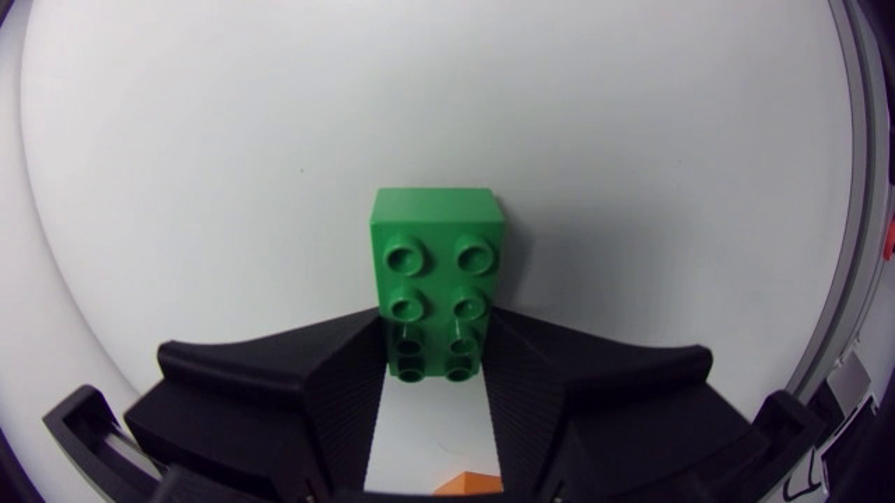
**Question:** How far off is the dark green brick @ <437, 245> from whoever took this picture?
[A] 4.2 centimetres [B] 7.7 centimetres
**Answer:** [B]

**Question:** To grasp the dark green brick @ <437, 245>, what opening width is needed?
[A] 3.2 centimetres [B] 7.1 centimetres
**Answer:** [A]

